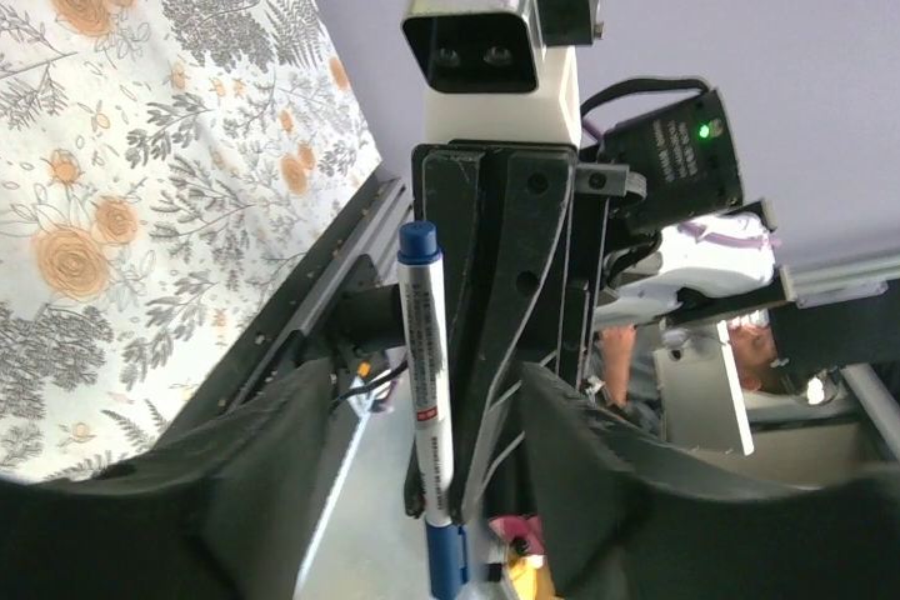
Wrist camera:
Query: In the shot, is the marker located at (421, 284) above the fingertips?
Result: Yes.
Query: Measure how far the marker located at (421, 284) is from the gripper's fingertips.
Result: ~3.2 cm.
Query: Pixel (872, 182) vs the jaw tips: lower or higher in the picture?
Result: Higher.
